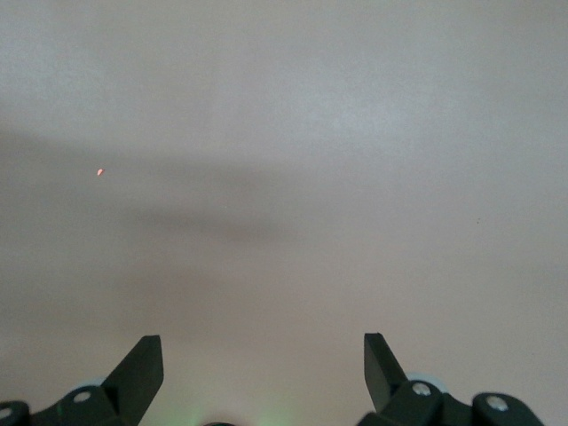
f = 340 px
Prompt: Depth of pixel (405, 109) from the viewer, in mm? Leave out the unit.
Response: 546

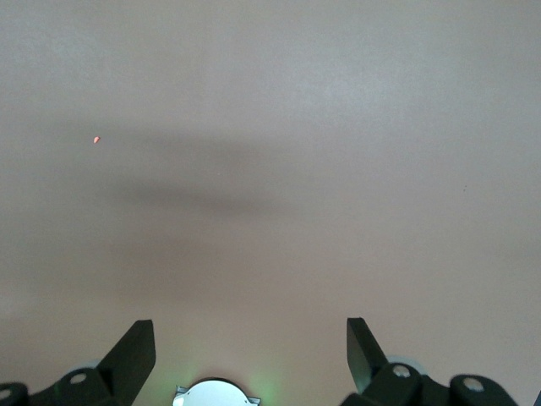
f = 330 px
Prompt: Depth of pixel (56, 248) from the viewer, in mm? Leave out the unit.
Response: 631

